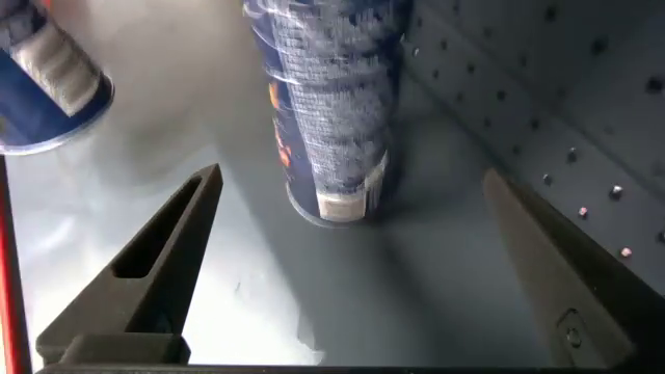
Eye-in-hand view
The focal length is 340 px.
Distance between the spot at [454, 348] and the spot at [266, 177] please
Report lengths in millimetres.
157
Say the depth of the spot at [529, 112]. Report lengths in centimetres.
19
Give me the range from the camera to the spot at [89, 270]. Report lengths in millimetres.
211
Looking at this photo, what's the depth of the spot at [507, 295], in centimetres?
19
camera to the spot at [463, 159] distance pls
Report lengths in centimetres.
24
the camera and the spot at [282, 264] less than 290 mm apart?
yes
